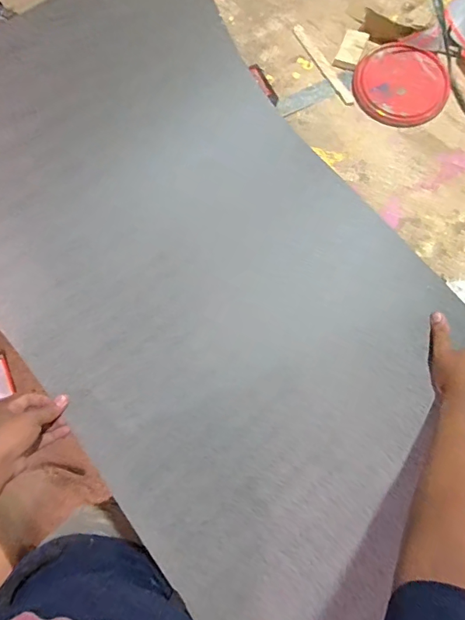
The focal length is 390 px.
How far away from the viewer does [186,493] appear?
23.35 inches

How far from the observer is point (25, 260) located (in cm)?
63.0

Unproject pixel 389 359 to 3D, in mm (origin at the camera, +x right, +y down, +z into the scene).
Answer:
(247, 77, 603)

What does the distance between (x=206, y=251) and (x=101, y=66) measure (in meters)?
0.328

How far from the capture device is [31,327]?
62.3cm

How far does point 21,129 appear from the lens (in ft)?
1.937

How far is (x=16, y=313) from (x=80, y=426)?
204 millimetres

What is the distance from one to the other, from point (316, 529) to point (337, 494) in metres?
0.056

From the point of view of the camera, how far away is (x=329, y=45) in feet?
2.449

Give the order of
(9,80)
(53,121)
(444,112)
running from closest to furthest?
(9,80), (53,121), (444,112)

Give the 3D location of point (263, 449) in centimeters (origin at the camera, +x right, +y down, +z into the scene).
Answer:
(4.7, 20.6, 58.8)

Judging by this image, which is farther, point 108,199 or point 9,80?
point 108,199

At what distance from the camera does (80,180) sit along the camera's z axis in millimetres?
645

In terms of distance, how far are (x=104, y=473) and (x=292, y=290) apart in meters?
0.398

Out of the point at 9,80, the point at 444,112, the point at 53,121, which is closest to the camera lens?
the point at 9,80

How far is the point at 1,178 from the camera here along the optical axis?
601 millimetres

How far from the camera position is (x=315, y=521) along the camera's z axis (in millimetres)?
569

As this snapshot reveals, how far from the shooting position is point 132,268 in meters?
0.655

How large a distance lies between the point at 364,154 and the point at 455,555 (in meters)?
0.612

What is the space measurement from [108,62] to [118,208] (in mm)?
223

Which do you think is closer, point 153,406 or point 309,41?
point 153,406

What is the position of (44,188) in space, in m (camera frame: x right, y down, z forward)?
(-0.306, -0.199, 0.631)

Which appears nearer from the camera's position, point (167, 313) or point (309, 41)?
point (167, 313)
